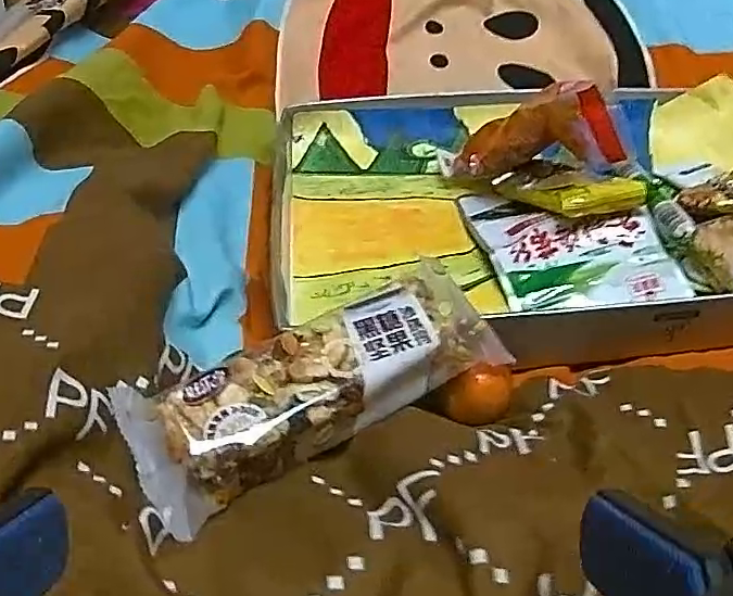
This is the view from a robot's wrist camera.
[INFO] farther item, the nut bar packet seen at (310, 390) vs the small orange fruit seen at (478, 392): small orange fruit
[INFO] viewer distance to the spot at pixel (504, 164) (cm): 46.8
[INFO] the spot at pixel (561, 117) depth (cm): 43.4
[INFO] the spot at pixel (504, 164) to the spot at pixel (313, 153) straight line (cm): 14.0
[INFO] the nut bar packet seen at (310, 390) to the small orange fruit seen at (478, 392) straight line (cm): 8.2
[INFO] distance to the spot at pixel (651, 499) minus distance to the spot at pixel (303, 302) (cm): -14.0
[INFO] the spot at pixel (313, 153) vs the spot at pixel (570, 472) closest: spot at pixel (570, 472)
